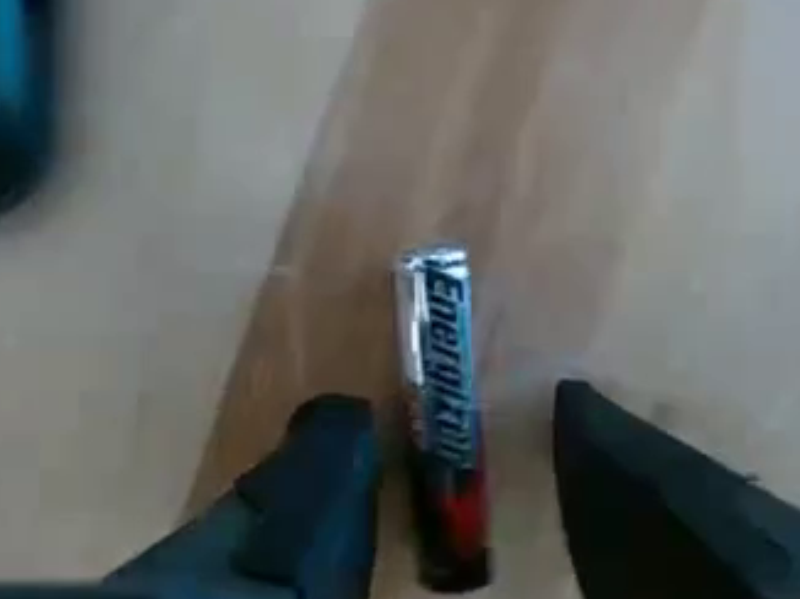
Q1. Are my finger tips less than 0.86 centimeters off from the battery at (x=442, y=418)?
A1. no

